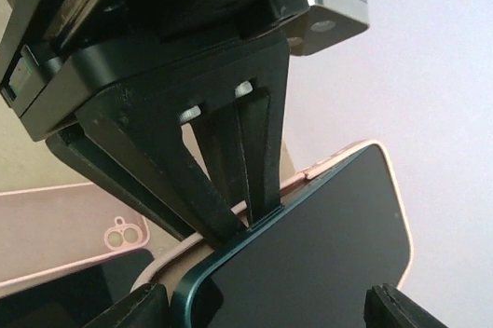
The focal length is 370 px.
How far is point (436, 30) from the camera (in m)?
0.482
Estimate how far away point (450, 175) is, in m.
0.488
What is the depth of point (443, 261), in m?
0.504
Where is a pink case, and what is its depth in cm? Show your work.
Position in the image: (51, 232)
Edges: (48, 187), (62, 275)
Apparent size = √((62 − 48)² + (275 − 187)²) = 89 px
Real size ≈ 8.1 cm
Distance = focal length × real size / apparent size = 370 × 8.1 / 89 = 33.7 cm
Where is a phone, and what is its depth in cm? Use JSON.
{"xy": [267, 314], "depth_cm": 10.9}
